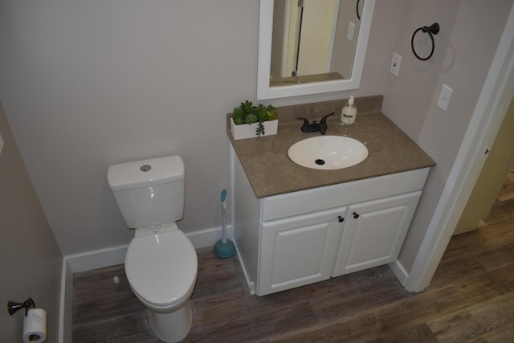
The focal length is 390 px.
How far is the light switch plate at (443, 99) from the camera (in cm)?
188.0
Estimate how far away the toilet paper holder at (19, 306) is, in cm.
138.5
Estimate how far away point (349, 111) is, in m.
2.250
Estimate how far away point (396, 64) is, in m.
2.219
